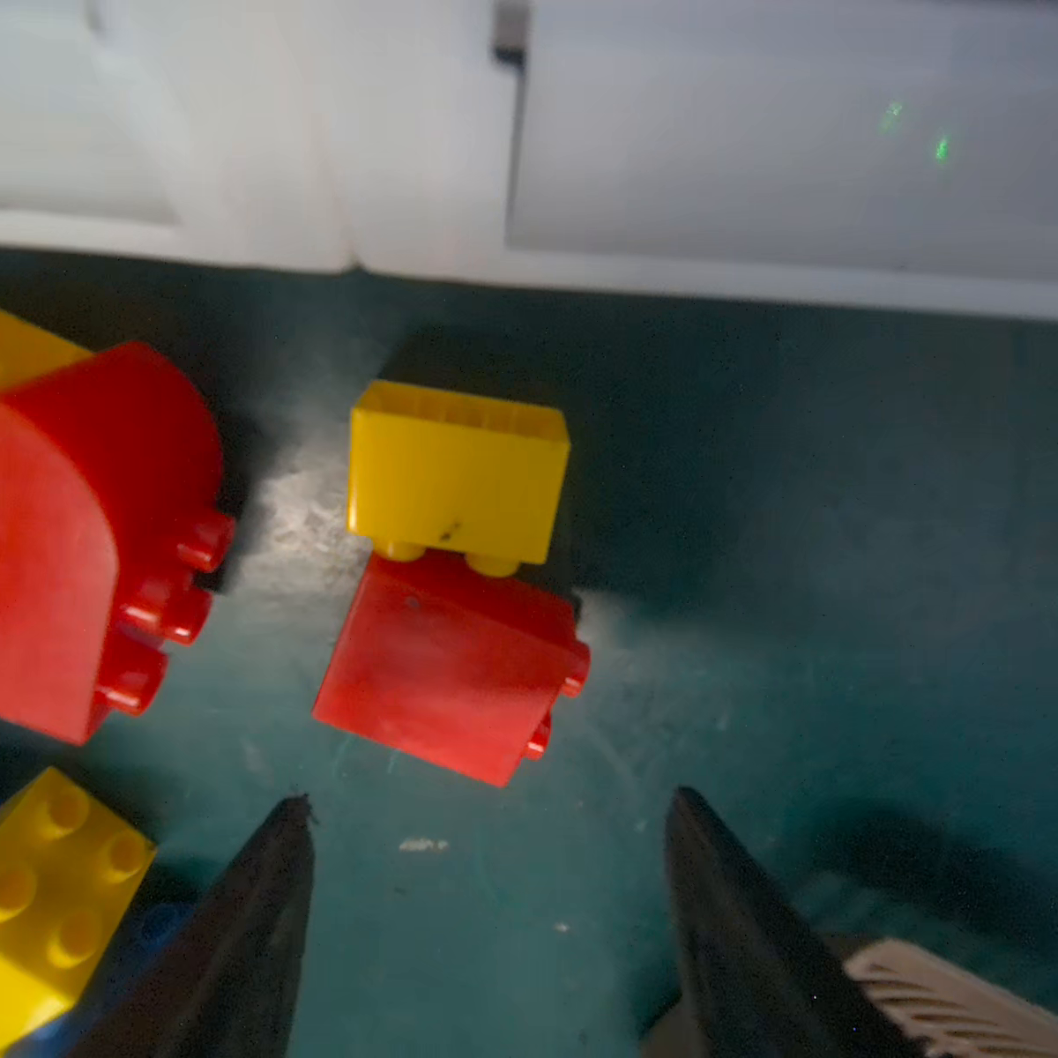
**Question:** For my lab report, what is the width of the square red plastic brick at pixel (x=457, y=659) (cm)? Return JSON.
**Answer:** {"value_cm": 3.8}

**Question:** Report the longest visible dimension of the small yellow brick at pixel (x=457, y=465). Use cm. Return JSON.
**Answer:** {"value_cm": 3.2}

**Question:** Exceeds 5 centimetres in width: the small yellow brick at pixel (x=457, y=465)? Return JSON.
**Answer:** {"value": false}

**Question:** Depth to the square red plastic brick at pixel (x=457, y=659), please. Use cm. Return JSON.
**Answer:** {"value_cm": 10.1}

